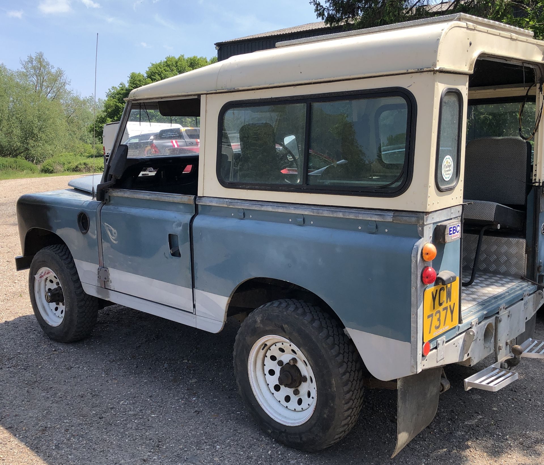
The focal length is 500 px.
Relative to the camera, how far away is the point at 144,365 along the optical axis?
14.4 ft

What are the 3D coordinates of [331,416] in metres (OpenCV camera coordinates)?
(0.34, 1.04, 2.83)

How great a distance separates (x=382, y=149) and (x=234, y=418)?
2119 mm

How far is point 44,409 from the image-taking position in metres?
3.66

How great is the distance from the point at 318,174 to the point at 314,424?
1.45m

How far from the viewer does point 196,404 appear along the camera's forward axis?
12.2ft

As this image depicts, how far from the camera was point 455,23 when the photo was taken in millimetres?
2514

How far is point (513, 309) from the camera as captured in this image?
10.7ft

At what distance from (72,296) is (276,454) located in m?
2.52

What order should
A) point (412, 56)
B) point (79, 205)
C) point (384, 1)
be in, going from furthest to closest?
point (384, 1), point (79, 205), point (412, 56)

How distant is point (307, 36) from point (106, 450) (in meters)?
24.4

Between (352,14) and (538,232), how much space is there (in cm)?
737

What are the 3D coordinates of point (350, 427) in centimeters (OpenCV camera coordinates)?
(45, 113, 289)

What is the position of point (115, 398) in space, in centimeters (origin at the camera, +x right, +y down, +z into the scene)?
(-119, 126, 381)

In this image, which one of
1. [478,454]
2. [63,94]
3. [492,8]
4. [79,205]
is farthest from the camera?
[63,94]

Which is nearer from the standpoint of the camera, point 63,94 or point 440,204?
point 440,204

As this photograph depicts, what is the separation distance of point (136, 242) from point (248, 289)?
102cm

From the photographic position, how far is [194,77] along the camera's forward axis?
135 inches

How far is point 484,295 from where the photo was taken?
331 cm

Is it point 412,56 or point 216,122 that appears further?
point 216,122

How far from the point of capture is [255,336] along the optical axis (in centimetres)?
314

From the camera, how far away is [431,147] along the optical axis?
2.45m

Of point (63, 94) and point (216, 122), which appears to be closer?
point (216, 122)
